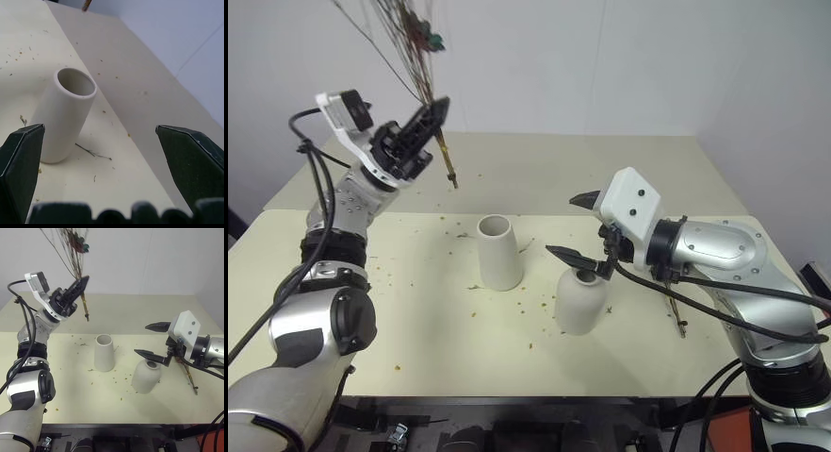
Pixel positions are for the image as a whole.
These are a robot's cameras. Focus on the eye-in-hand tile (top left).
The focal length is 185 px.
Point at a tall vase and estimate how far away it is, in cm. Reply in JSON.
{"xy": [66, 117], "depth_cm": 23.0}
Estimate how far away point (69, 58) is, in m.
0.51
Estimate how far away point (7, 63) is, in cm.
39.8
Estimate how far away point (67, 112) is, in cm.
22.4
